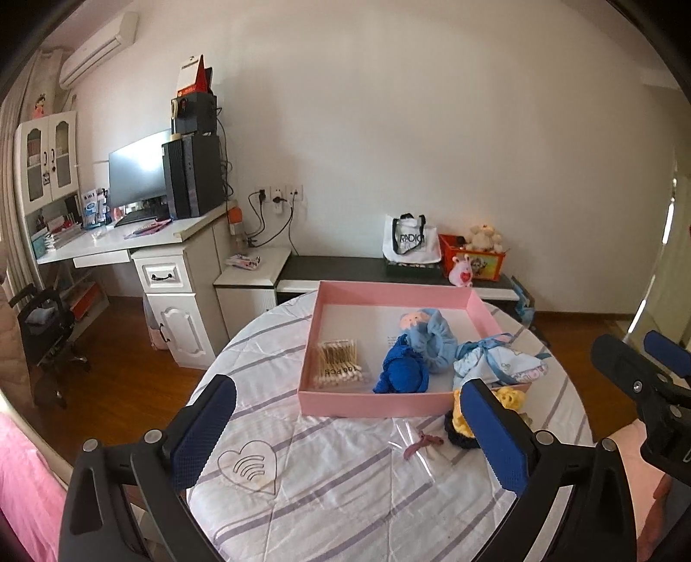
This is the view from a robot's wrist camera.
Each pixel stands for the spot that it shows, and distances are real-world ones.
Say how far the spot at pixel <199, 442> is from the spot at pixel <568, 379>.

466 mm.

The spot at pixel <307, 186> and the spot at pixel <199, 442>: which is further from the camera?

The spot at pixel <307, 186>.

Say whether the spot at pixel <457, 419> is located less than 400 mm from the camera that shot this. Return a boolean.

True

